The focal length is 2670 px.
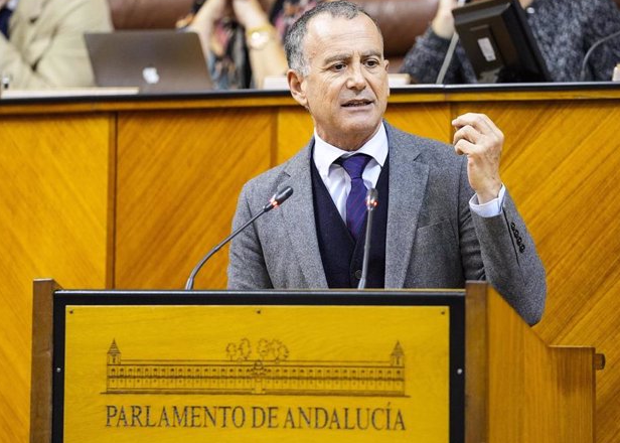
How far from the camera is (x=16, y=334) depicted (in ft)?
20.6

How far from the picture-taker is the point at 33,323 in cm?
389

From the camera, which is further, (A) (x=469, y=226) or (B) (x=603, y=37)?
(B) (x=603, y=37)

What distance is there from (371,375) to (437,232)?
123cm

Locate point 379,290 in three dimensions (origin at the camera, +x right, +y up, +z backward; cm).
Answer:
(10, -10, -368)

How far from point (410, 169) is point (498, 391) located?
1.36m

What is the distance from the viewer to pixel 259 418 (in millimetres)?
3716

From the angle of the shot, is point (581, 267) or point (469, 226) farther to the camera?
point (581, 267)

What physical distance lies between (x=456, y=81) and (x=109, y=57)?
95 cm

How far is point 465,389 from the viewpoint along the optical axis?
3.59 meters

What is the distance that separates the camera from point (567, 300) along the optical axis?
5743mm

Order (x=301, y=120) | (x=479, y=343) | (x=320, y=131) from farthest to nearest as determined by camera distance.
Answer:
1. (x=301, y=120)
2. (x=320, y=131)
3. (x=479, y=343)

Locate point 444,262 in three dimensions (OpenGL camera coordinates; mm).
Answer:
(244, -74, -4850)

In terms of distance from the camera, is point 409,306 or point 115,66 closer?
point 409,306

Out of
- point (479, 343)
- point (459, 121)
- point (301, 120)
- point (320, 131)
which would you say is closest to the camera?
point (479, 343)

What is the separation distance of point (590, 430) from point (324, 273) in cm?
83

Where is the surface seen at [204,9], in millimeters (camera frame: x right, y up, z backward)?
(-318, 641, -8071)

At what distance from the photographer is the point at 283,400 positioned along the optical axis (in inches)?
146

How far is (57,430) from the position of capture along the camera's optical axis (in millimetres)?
3833

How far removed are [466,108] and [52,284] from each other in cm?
225

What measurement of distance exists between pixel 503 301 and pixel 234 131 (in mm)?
2702

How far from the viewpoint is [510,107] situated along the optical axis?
5.94 m

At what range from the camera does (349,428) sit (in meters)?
3.66
